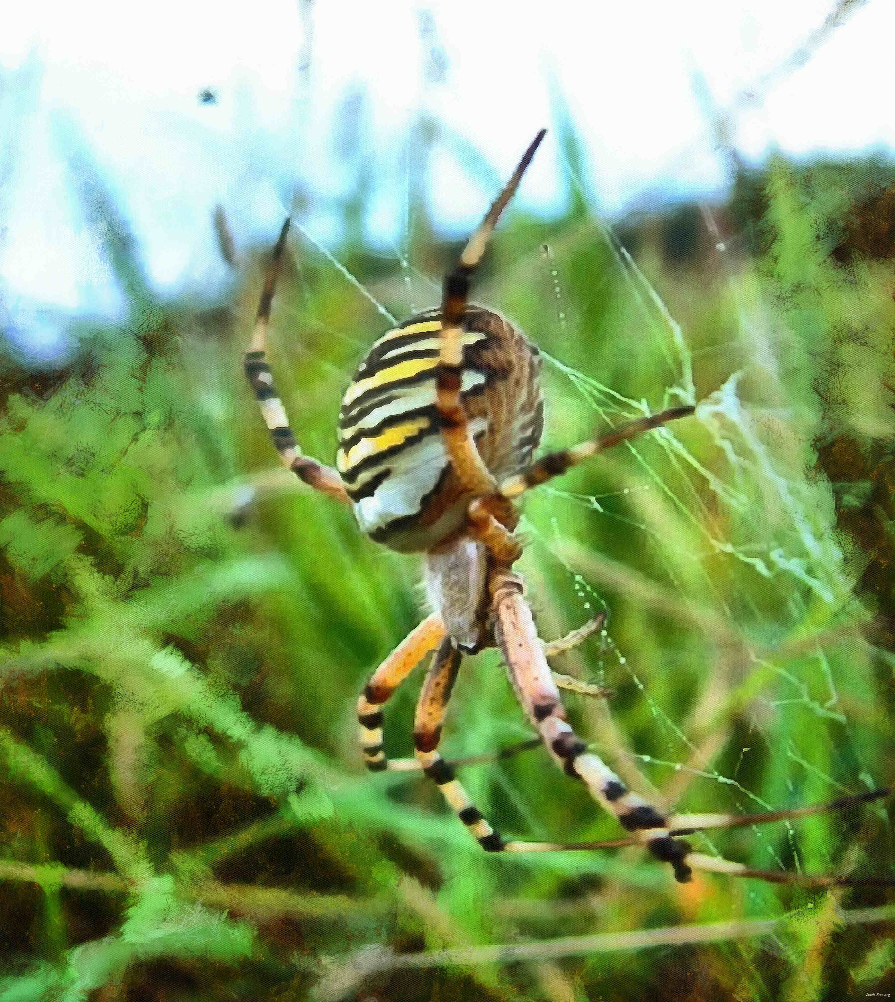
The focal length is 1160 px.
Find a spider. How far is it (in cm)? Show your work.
Pixel: (462, 521)
Edges: (287, 221), (678, 876)
Size in pixels = sqrt((678 - 287)^2 + (876 - 221)^2) = 763 px
True size ≈ 3.7 cm
Depth = focal length * true size / size in pixels = 1160 * 3.7 / 763 = 5.6 cm
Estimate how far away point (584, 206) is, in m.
0.071
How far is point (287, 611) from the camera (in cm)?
7.4
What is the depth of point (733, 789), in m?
0.066
